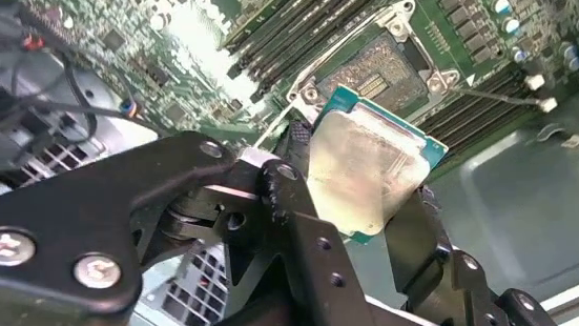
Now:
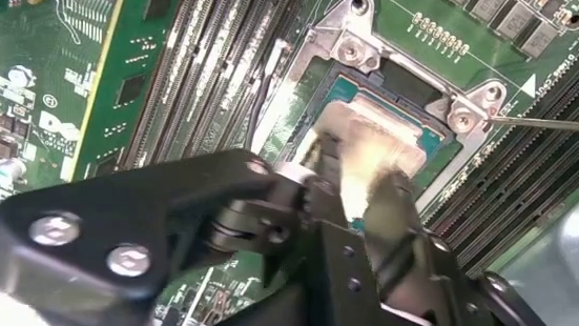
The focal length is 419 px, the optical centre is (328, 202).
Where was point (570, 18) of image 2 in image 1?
[497, 51]
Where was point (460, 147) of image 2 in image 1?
[427, 101]
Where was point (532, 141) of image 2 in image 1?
[463, 110]
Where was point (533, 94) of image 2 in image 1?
[470, 84]
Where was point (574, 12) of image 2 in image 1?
[500, 49]
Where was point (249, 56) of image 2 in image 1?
[342, 9]
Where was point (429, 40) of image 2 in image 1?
[432, 37]
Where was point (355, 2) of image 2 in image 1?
[406, 4]
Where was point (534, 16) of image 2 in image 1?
[483, 43]
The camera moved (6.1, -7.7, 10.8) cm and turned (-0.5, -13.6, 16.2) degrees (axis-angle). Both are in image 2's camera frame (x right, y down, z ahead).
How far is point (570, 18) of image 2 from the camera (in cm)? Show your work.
Same point in image 1: (497, 51)
Lens distortion: small
Without the rotation = (497, 51) rotated by (0.5, 13.6, -16.2) degrees = (568, -34)
Parallax in y = -34 − 18 = -52 px
Pixels from centre = -34 − 202 = -236 px
Depth = (focal length × move down − pixels from centre × move ahead) ÷ parallax = (419 × (-7.7) − (-236) × 10.8) ÷ (-52) = (-3226.3 − (-2548.8)) ÷ (-52) = -677.5 ÷ (-52) = 13.0 cm
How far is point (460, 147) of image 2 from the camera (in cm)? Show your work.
Same point in image 1: (427, 101)
Lens distortion: small
Without the rotation = (427, 101) rotated by (0.5, 13.6, -16.2) degrees = (502, 48)
Parallax in y = 48 − 147 = -99 px
Pixels from centre = 48 − 202 = -154 px
Depth = (focal length × move down − pixels from centre × move ahead) ÷ parallax = (419 × (-7.7) − (-154) × 10.8) ÷ (-99) = (-3226.3 − (-1663.2)) ÷ (-99) = -1563.1 ÷ (-99) = 15.8 cm
